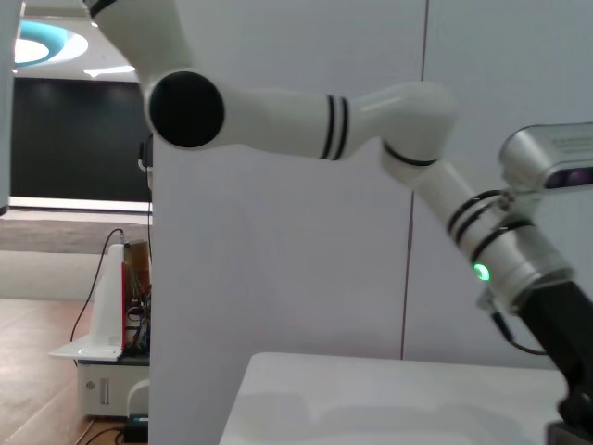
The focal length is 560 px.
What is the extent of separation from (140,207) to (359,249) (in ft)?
11.183

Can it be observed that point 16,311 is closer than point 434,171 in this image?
No

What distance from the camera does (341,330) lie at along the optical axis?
2.710 ft

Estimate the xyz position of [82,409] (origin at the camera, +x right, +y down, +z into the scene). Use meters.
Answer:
(-0.756, 0.635, 1.950)

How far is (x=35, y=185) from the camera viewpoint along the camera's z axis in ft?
13.066

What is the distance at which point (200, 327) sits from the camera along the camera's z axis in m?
0.822

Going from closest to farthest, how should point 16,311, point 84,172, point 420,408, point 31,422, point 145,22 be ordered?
point 145,22, point 420,408, point 31,422, point 16,311, point 84,172

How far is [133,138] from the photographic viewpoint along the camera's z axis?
3.912 metres

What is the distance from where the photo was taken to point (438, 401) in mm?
682

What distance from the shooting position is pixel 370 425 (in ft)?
1.987

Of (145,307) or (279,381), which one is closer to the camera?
(279,381)

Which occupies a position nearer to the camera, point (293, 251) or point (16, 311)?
point (293, 251)

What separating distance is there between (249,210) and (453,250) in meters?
0.299

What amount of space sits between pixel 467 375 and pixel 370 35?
0.483 m

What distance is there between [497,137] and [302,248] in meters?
0.315

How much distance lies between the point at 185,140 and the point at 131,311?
1635 mm

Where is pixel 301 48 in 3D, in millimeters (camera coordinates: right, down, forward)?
(-2, -240, 767)

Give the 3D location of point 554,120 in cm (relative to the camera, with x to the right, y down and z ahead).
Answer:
(35.0, -14.6, 78.9)

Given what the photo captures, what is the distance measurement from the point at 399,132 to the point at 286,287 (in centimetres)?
36.4

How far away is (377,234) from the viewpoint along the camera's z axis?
31.71 inches

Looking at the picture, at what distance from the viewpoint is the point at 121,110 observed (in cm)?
388.3

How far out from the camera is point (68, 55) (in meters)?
3.657

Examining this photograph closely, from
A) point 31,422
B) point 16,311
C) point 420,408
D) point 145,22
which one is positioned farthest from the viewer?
point 16,311
